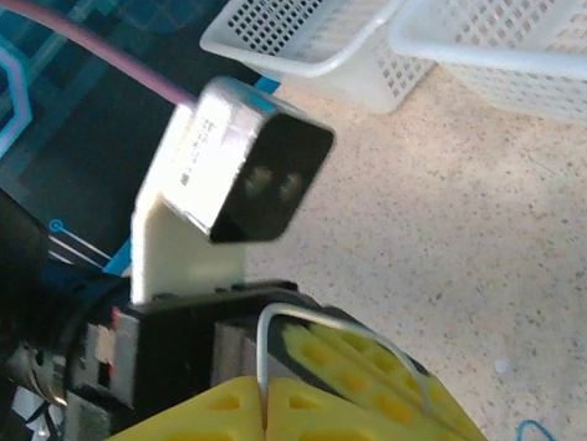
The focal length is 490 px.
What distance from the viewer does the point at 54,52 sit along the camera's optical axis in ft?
1.89

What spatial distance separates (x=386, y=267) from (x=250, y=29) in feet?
1.42

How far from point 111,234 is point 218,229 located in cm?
61.3

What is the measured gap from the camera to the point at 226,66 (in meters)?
0.69

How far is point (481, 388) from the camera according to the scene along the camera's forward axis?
294mm

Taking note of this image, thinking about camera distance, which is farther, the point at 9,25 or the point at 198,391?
the point at 9,25

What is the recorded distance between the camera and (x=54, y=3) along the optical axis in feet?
1.83

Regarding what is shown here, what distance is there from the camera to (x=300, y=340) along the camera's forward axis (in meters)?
0.13

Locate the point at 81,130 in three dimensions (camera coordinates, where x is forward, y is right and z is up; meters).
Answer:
(0.624, -0.280, 0.119)

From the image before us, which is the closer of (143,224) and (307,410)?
(307,410)

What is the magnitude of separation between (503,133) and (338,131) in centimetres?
17.7

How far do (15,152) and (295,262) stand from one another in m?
0.40

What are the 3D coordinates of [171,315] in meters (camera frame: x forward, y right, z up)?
(0.128, -0.033, -0.025)

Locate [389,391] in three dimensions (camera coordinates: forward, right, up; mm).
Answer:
(127, 25, -44)

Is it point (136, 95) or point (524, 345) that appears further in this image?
point (136, 95)

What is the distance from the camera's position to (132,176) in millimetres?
681

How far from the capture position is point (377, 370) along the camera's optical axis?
13.7 centimetres

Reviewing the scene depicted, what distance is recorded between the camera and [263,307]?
16.0cm

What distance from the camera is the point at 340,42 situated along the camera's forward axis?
620 millimetres

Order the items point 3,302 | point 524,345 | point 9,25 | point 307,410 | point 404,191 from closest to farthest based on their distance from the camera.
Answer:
point 307,410, point 3,302, point 524,345, point 404,191, point 9,25

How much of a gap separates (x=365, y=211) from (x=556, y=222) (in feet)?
0.50

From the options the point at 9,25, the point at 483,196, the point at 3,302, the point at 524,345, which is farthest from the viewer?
the point at 9,25
